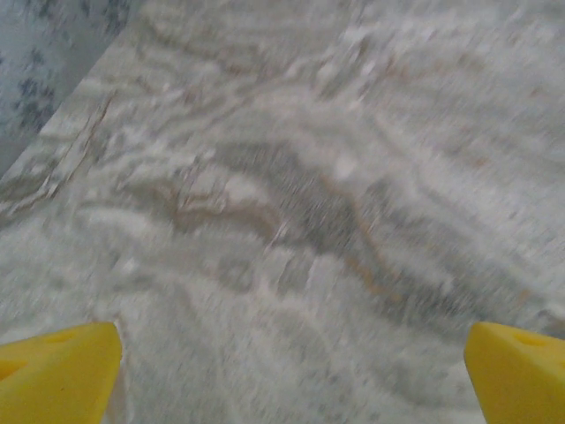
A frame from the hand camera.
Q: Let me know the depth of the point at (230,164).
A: 7.1 inches
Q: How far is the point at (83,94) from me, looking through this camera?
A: 8.5 inches
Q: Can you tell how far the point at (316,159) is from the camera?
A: 7.0 inches
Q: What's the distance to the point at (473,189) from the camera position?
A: 6.5 inches
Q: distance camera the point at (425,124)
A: 7.3 inches
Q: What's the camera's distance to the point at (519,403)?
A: 2.8 inches
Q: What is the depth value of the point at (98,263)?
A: 6.3 inches
